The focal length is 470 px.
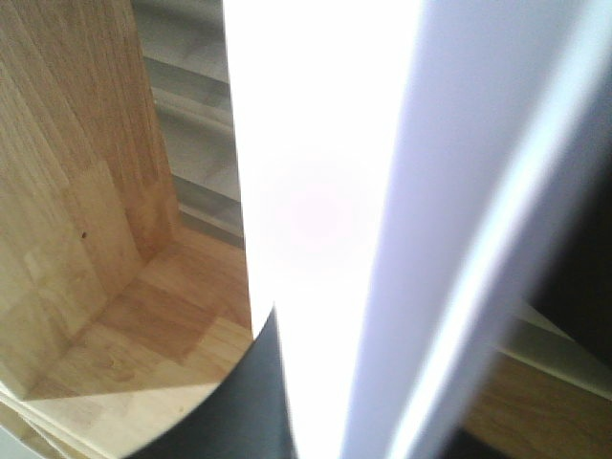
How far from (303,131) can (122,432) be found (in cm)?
47.2

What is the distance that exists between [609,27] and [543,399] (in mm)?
532

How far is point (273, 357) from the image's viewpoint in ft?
0.29

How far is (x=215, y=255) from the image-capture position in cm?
58.6

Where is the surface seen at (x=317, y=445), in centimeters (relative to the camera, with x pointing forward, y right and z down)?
(10.3, 0.3, 5.0)

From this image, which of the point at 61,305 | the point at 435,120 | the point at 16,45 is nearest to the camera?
the point at 435,120

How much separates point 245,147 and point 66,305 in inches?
18.17

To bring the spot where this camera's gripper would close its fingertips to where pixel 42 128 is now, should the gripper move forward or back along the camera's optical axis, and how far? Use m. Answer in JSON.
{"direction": "forward", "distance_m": 0.251}

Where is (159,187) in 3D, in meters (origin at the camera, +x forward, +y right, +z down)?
(0.537, -0.165, -0.030)

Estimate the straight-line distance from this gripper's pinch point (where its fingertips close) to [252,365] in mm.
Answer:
37

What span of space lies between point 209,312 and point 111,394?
124 mm

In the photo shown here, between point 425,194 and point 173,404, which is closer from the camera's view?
point 425,194

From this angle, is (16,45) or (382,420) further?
(16,45)

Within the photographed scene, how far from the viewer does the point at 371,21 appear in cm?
4.7

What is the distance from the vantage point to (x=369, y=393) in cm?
7.6

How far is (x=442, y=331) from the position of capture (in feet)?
0.20

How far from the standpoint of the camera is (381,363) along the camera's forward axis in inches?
7.44

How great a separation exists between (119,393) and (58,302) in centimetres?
10.6

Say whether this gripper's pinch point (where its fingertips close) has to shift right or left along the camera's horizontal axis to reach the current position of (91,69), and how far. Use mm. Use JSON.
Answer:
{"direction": "left", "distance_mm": 177}

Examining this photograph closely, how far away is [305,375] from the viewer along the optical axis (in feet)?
0.34

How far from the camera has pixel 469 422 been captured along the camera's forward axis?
495 millimetres

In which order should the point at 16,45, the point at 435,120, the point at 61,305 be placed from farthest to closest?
the point at 61,305 > the point at 16,45 > the point at 435,120

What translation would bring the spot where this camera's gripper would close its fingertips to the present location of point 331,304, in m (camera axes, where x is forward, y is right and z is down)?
(0.024, 0.008, -0.002)

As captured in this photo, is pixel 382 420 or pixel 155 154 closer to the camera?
pixel 382 420

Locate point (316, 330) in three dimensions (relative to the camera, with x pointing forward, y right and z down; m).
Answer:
(0.098, 0.002, 0.024)

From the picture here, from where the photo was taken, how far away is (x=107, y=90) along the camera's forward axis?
41.9 cm

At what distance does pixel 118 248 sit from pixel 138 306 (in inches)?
2.83
